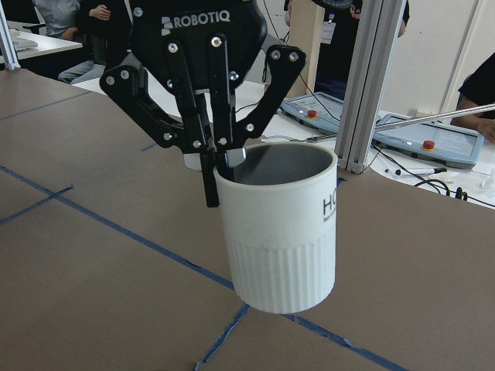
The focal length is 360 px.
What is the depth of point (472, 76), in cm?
133.5
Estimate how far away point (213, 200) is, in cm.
25.6
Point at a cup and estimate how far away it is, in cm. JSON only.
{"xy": [277, 200], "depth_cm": 22.8}
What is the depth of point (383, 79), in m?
0.604
